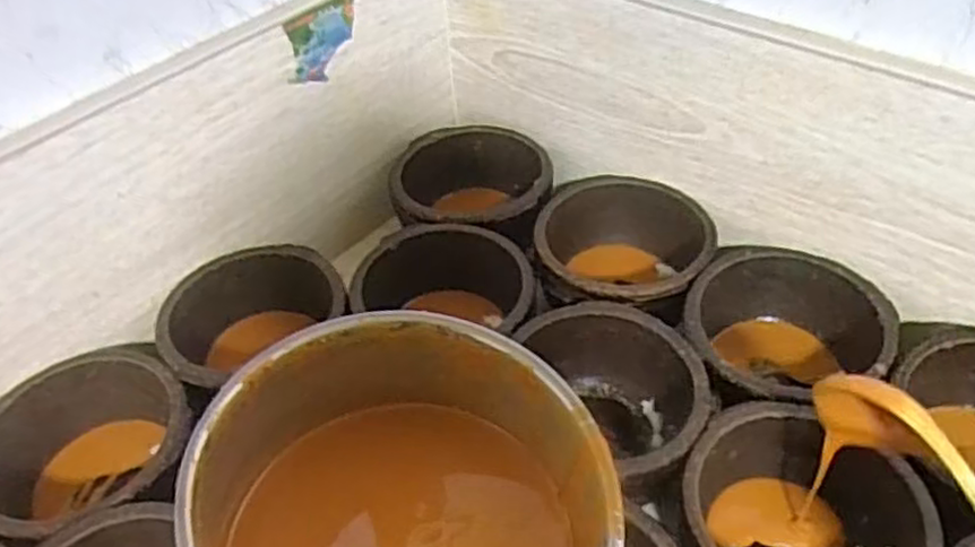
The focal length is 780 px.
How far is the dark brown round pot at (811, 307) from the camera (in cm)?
59.8
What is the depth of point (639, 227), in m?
0.63
